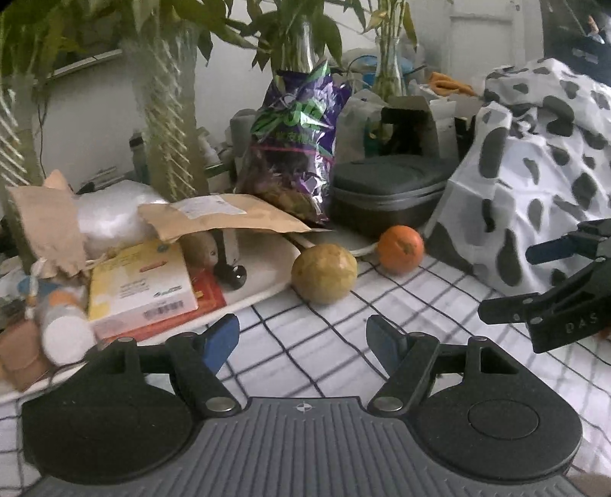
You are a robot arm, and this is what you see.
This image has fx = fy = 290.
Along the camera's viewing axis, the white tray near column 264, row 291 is 26 cm out.
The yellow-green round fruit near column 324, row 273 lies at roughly 24 cm from the camera.
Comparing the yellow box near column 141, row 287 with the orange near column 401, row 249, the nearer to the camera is the yellow box.
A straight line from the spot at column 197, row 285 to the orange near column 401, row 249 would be 21 cm long.
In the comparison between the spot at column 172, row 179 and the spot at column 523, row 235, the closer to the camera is the spot at column 523, row 235.
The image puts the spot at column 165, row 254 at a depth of 27 cm.
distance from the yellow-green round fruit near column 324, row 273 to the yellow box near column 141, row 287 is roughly 17 cm
